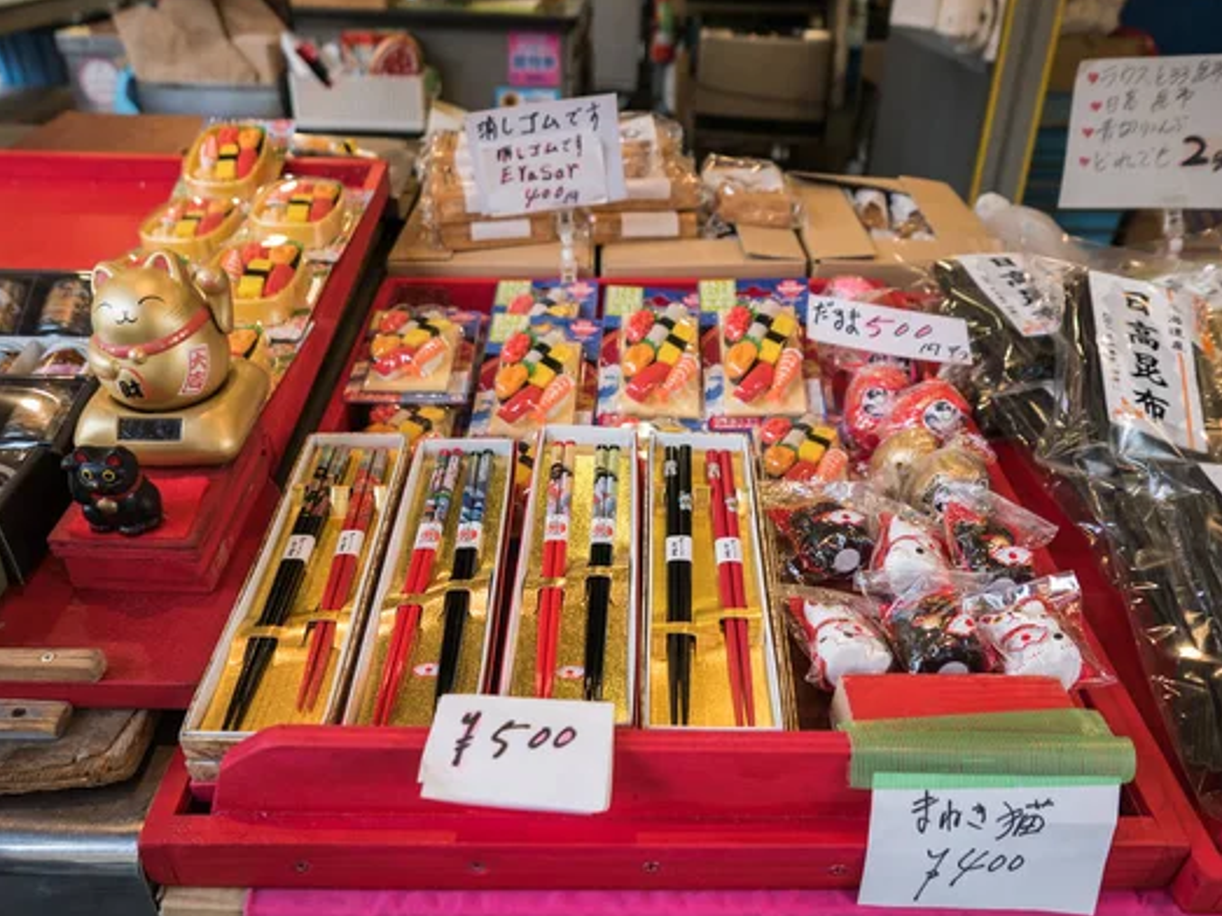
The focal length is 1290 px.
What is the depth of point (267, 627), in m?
0.818
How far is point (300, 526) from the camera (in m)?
0.902
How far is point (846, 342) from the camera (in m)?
1.127
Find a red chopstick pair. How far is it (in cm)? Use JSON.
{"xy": [732, 583], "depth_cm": 86.3}
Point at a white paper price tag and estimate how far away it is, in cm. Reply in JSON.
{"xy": [987, 844], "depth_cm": 72.1}
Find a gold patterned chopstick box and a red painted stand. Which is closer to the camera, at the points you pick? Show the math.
Gold patterned chopstick box: pixel (302, 599), depth ~ 85.1 cm
Red painted stand: pixel (636, 842), depth ~ 74.1 cm
Compare the depths: 74.1 < 85.1
Answer: red painted stand
